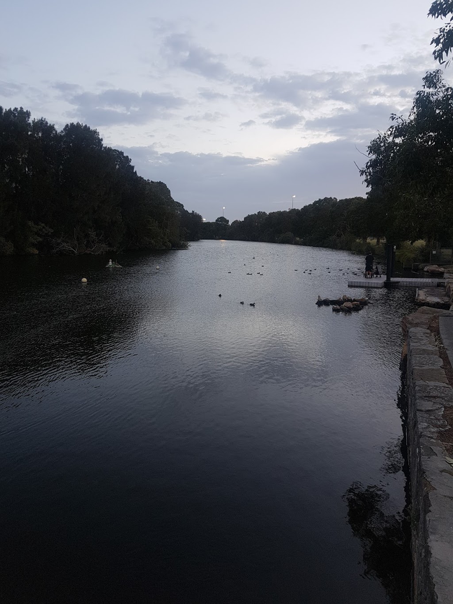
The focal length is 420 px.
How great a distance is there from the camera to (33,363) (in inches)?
547

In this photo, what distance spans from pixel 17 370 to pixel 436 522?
495 inches

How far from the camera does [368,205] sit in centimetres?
7444

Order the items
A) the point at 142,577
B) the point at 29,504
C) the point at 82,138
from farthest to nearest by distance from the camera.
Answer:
the point at 82,138
the point at 29,504
the point at 142,577

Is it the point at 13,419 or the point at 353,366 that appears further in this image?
the point at 353,366

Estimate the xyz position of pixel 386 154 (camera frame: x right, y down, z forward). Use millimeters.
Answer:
(4712, -4354, 12320)

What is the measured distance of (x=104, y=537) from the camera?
614 cm

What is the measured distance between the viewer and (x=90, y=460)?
817cm

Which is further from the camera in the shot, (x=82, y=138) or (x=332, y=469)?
(x=82, y=138)

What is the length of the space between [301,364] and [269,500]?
7401 millimetres

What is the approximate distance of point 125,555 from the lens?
5.84m

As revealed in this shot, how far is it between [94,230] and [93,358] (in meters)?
59.0

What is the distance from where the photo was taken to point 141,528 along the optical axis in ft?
20.8

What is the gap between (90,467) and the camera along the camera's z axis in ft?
26.1

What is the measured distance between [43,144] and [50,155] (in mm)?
1828

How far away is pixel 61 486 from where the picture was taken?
7348 mm

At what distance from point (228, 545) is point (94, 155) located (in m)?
67.5

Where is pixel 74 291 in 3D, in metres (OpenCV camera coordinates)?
(-10.72, -0.75, 29.42)

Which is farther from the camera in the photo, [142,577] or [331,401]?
[331,401]

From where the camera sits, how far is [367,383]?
12484 mm

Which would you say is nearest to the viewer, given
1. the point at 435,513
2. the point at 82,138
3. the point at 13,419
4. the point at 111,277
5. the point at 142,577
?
the point at 435,513

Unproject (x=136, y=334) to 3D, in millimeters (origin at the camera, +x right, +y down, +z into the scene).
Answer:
(-3853, 1389, 17984)

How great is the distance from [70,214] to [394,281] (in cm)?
4900
